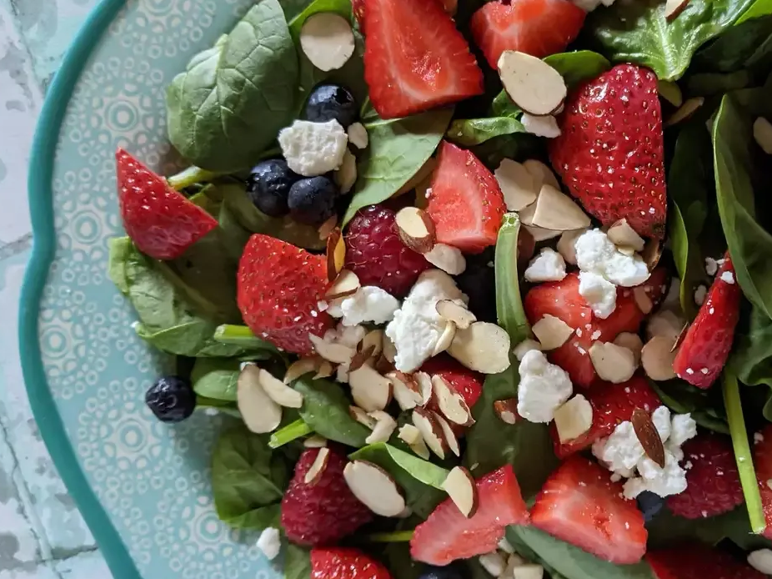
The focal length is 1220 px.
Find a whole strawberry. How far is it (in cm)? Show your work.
Position in the image: (616, 150)
Endpoints: (604, 73), (639, 234)
Size in the image = √((639 - 604)² + (234 - 73)²) = 165 px
Physical size ≈ 3.9 cm
Distance from the camera = focal length × physical size / size in the image = 1220 × 3.9 / 165 = 28.8 cm
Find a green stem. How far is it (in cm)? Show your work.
Position in the image: (742, 451)
Endpoints: (726, 369), (759, 534)
Size in the image = √((759 - 726)² + (534 - 369)²) = 168 px
Physical size ≈ 4.2 cm
Distance from the camera = focal length × physical size / size in the image = 1220 × 4.2 / 168 = 30.5 cm
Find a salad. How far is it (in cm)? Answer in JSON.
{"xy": [541, 276], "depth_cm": 29.9}
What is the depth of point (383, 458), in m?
0.312
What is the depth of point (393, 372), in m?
0.309
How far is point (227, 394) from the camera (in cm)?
31.8
